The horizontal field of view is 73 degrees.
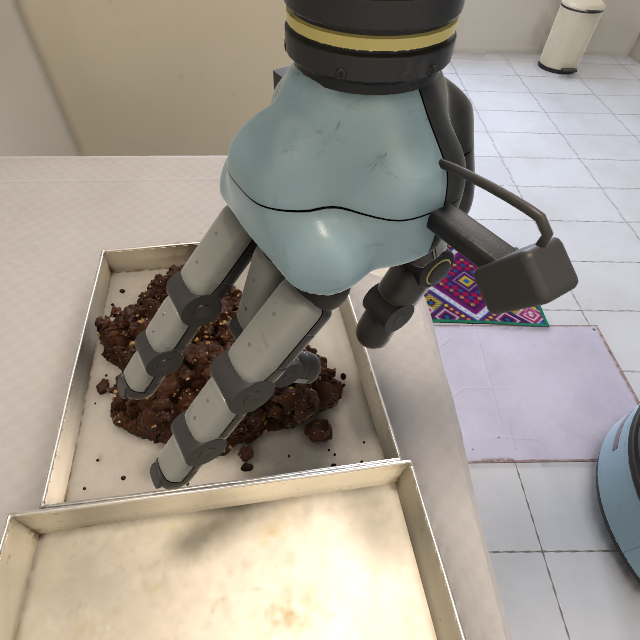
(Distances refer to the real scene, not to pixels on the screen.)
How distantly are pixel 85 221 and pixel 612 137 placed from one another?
2.690 m

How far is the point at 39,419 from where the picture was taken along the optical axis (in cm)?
37.5

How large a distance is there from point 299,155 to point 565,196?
7.076ft

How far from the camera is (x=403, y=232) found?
0.160 m

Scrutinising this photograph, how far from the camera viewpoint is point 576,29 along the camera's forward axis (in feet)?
8.614

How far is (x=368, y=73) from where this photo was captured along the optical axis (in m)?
0.135

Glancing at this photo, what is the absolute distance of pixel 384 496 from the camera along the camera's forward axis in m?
0.342

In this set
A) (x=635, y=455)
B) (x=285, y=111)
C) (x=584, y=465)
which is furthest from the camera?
(x=584, y=465)

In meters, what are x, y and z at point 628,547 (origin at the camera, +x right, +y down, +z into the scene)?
(0.671, 0.495, 0.939)

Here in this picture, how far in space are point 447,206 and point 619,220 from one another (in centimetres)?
211.1

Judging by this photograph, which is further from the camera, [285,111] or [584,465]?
[584,465]

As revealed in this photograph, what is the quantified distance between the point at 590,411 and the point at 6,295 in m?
1.392

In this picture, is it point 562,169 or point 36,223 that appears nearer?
point 36,223

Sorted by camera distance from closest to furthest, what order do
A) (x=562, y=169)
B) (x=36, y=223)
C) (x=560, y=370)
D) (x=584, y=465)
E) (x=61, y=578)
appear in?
(x=61, y=578)
(x=36, y=223)
(x=584, y=465)
(x=560, y=370)
(x=562, y=169)

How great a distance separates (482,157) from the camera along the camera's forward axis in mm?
2122

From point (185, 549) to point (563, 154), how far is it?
2.487 metres

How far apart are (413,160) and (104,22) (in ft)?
3.681

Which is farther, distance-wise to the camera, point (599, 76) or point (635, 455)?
point (599, 76)

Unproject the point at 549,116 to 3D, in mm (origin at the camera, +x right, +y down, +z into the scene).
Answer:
(1291, -1145, 2430)

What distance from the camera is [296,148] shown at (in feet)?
0.496

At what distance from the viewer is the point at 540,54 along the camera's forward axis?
303.3cm

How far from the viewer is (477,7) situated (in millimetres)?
2791

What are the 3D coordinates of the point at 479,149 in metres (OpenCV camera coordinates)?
(0.801, -0.857, 2.170)
